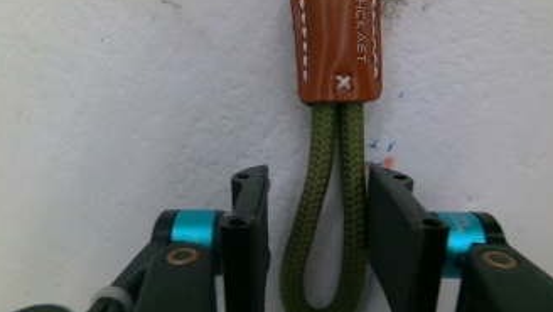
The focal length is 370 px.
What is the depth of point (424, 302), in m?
0.07
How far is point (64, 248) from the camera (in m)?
0.12
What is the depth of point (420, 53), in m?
0.11
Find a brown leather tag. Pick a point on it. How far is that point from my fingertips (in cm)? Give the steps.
Where the fingertips would meet: pixel (314, 203), depth ~ 11.4 cm
Brown leather tag: pixel (334, 0), depth ~ 9.3 cm
Forward = object depth - fingertip depth = 9.3 - 11.4 = -2.1 cm
Right of the fingertips ~ 0.3 cm
Down from the fingertips ~ -5.3 cm
Distance = sqrt(forward**2 + right**2 + down**2) = sqrt((-2.1)**2 + 0.3**2 + (-5.3)**2) = 5.7 cm
